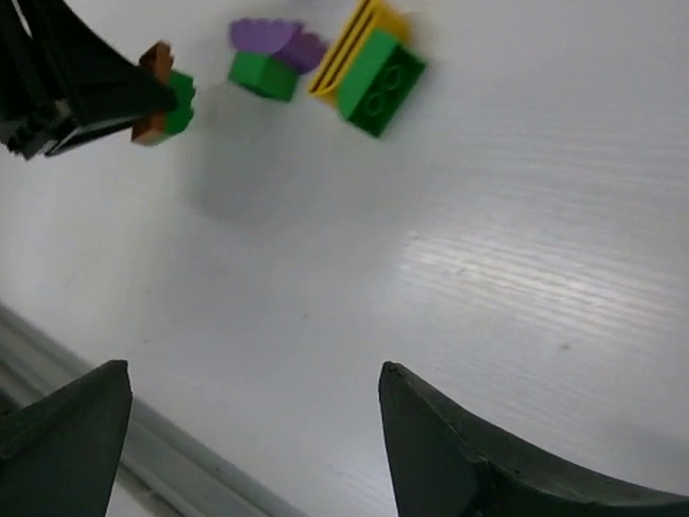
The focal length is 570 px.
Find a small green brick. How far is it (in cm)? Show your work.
Position in the image: (385, 71)
Edges: (351, 123), (403, 45)
Span in pixels = sqrt((403 - 351)^2 + (123 - 45)^2) = 94 px
True span: about 4.6 cm
Distance from the camera = focal length * true span / span in pixels = 570 * 4.6 / 94 = 27.9 cm
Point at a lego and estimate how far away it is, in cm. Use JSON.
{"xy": [283, 39], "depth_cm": 33.5}
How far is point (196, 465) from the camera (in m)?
0.400
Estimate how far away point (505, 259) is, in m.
0.264
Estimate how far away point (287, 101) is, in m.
0.367
